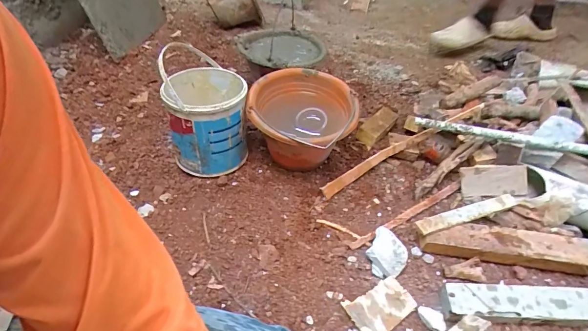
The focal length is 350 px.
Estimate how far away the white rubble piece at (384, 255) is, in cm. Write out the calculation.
Opposite edges: (383, 226), (383, 278)
Actual size ≈ 10.3 cm
Size in pixels = 278 - 226 = 52 px
Depth = focal length × actual size / size in pixels = 350 × 10.3 / 52 = 69.3 cm
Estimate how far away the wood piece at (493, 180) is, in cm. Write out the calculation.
Opposite edges: (460, 181), (527, 179)
Actual size ≈ 15.4 cm
Size in pixels = √((527 - 460)² + (181 - 179)²) = 67 px
Depth = focal length × actual size / size in pixels = 350 × 15.4 / 67 = 80.4 cm
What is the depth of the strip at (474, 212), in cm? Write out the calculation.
Opposite edges: (417, 230), (520, 198)
Actual size ≈ 22.4 cm
Size in pixels = √((520 - 417)² + (230 - 198)²) = 108 px
Depth = focal length × actual size / size in pixels = 350 × 22.4 / 108 = 72.6 cm
